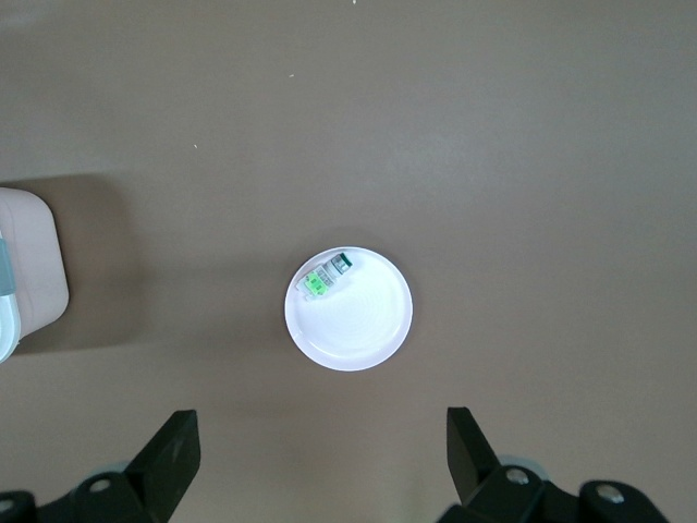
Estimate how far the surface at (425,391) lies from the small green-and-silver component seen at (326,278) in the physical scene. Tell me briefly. ~23.6 cm
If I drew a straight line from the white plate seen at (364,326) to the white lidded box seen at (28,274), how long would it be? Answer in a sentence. I'd say 44.6 cm.
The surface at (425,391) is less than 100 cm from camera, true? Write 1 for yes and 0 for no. 1
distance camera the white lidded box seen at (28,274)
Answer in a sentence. I'd estimate 52.8 cm.
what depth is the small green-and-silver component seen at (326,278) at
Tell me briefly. Estimated at 59.3 cm.
